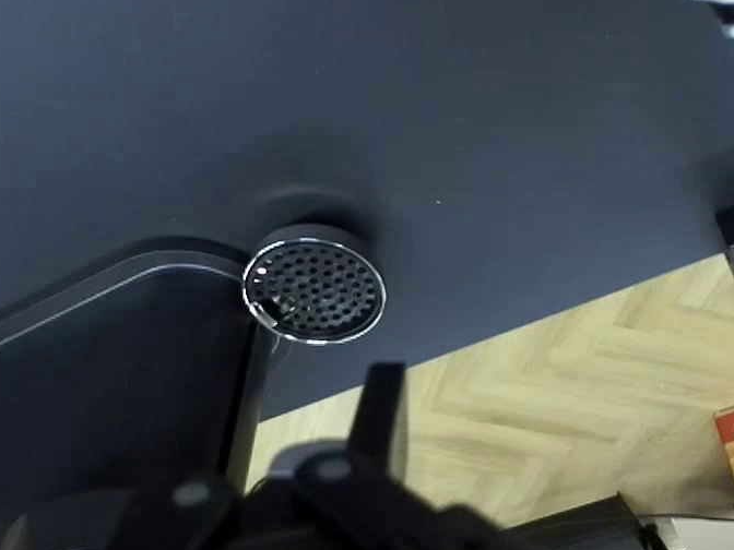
(1) What's the distance to the round drip tray at 315,285 from the camera position, in cm? Return JSON.
Solution: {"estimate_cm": 52.1}
(2) How far back from the lens is pixel 36,290, in cm? Return JSON.
Solution: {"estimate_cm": 58.2}
(3) What's the z-distance of pixel 346,98 from the camera, in cm? Return JSON.
Solution: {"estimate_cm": 46.7}
(4) the depth at pixel 590,271, in cm? Return JSON.
Solution: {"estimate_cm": 54.1}
